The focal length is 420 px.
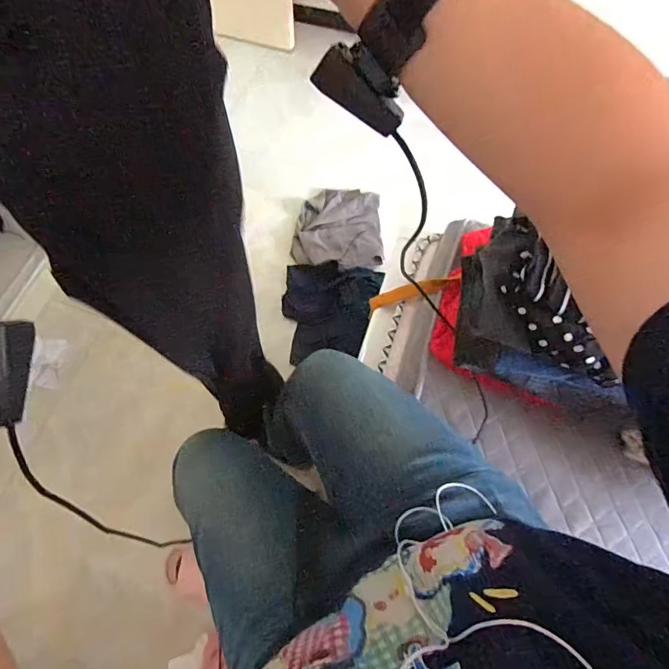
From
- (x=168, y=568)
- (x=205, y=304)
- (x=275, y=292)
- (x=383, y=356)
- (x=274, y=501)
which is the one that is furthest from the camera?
(x=275, y=292)

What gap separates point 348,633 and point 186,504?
0.470 metres

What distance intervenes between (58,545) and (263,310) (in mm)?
790

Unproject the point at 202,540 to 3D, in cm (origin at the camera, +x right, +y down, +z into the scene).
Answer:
(-19.8, 30.7, 62.5)

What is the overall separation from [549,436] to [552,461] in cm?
4.0

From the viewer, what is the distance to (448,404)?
0.745 m

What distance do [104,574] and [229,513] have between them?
23.70 inches

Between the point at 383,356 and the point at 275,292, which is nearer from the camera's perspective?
the point at 383,356

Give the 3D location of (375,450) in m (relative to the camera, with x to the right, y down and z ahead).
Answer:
(0.057, 0.161, 0.598)

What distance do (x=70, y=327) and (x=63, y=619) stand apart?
0.730 metres

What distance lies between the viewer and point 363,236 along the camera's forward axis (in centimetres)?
139.1

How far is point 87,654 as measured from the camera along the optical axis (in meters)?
0.908

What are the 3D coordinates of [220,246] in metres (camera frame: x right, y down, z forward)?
(-0.141, -0.110, 0.508)

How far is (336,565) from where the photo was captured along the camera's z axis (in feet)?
1.775

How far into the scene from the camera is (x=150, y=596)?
99.5cm

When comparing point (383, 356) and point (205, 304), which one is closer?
point (205, 304)

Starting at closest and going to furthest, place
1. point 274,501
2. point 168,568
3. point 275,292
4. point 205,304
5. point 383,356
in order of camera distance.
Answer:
point 205,304 → point 274,501 → point 383,356 → point 168,568 → point 275,292

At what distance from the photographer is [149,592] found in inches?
39.26

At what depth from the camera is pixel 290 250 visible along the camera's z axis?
4.442 ft

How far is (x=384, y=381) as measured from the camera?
0.689 meters

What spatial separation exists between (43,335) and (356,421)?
1.028 metres

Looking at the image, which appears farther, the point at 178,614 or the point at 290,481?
the point at 178,614

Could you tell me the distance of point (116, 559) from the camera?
99.9cm
